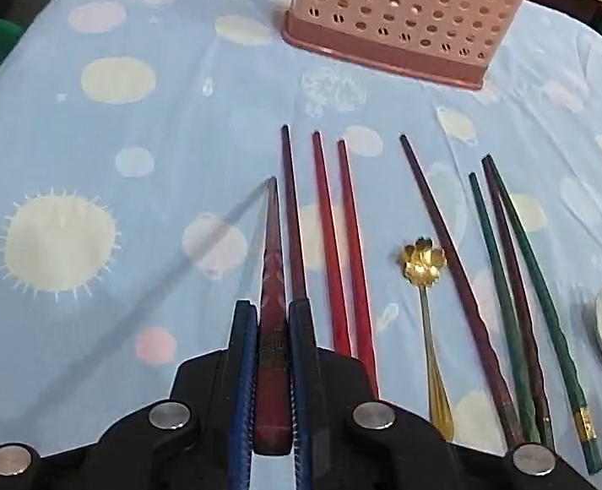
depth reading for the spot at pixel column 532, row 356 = 27.1 centimetres
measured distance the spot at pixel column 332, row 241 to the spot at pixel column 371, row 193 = 5.1 centimetres
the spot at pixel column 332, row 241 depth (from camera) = 29.1 centimetres
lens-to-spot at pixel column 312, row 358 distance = 9.5 centimetres
